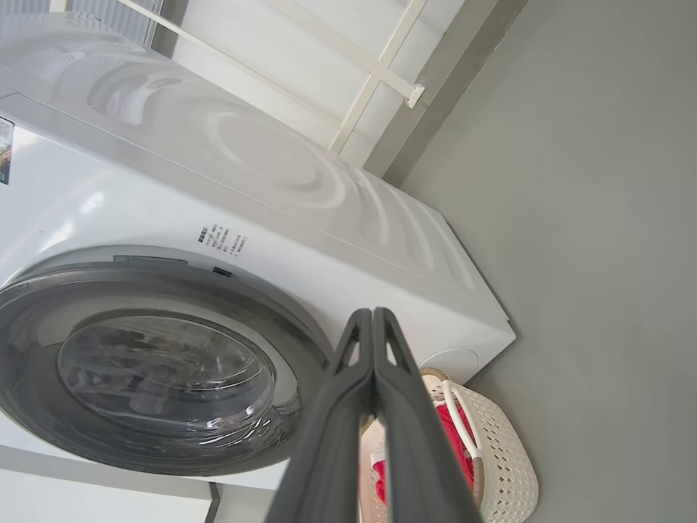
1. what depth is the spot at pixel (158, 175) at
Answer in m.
It's about 0.364 m away.
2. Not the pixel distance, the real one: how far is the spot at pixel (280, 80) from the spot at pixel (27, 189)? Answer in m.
Looks like 0.927 m.
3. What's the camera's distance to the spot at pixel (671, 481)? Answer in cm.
About 32.5 cm.
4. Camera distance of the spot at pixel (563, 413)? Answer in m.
Roughly 0.448 m from the viewpoint.
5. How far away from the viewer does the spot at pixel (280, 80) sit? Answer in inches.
Maybe 44.1 in.
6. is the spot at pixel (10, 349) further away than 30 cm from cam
yes
